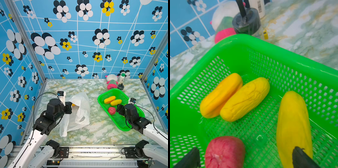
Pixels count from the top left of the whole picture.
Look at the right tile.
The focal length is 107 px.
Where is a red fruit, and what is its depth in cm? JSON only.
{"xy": [224, 159], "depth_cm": 16.2}
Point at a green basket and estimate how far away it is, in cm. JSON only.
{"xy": [299, 68], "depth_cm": 16.1}
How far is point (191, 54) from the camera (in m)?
0.446
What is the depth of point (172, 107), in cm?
23.0
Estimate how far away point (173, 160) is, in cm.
17.3
